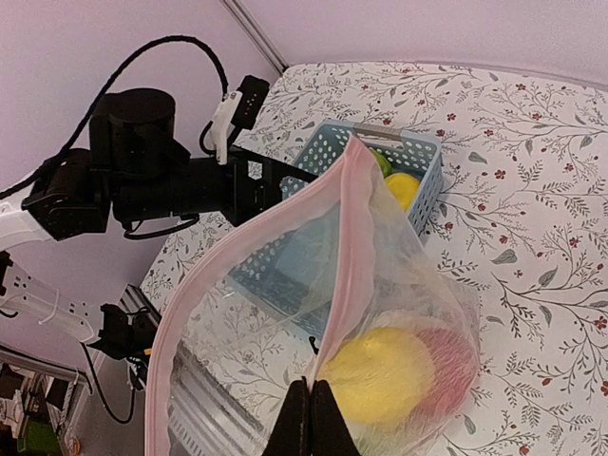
### Depth comparison between the spot at pixel x=40, y=116 and the spot at pixel x=578, y=325: which is farther?
spot at pixel x=40, y=116

### For this image, determine the depth of the spot at pixel x=439, y=54. Answer in inches. Round it.
22

### Is it the case that the spot at pixel x=201, y=201 is closer to the camera than the spot at pixel x=146, y=356?
yes

### What is the depth value of the spot at pixel x=474, y=148? Answer in inches. Round it.
17

